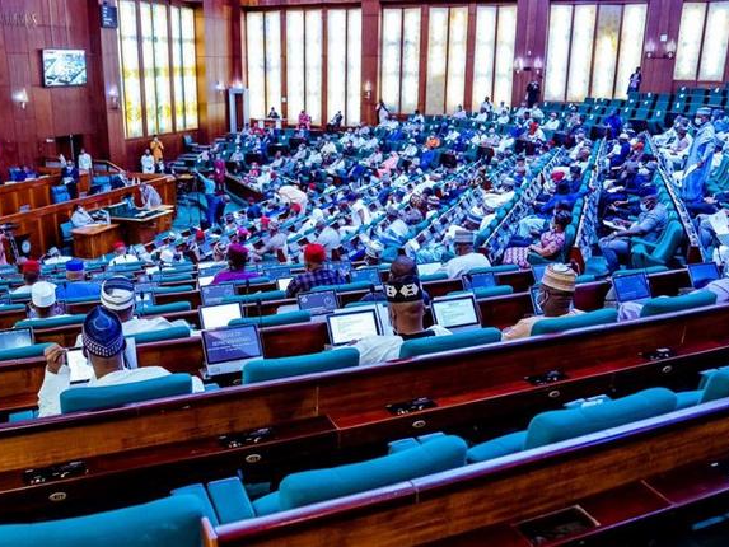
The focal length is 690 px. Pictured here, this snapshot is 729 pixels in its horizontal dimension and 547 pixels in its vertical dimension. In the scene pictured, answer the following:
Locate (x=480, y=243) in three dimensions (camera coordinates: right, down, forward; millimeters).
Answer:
(1190, -309, 7199)

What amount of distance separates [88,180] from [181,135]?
6.59 metres

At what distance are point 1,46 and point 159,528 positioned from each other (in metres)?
16.8

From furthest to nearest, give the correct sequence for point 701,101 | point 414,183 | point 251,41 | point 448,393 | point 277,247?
point 251,41, point 701,101, point 414,183, point 277,247, point 448,393

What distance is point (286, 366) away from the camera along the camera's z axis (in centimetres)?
287

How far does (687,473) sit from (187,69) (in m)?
21.6

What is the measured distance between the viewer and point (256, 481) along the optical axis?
281 centimetres

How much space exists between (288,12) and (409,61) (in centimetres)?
448

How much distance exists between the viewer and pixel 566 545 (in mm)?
2054

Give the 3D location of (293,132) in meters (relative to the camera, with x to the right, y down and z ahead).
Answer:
(-2.25, -4.42, 21.59)

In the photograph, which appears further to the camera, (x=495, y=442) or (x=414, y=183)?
(x=414, y=183)

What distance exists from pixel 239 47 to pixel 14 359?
2181 cm

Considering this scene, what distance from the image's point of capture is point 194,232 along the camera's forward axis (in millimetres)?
13050

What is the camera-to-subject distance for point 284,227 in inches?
427

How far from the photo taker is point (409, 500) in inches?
73.8

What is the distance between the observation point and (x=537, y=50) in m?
21.4

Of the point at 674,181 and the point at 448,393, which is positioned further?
the point at 674,181

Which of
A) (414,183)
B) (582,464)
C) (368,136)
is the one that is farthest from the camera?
(368,136)

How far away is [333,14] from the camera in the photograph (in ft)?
75.7

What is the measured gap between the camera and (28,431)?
2418 millimetres

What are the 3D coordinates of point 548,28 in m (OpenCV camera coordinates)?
(5.67, -7.55, 21.62)

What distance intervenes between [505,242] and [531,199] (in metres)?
2.27

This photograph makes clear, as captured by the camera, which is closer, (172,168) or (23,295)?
(23,295)
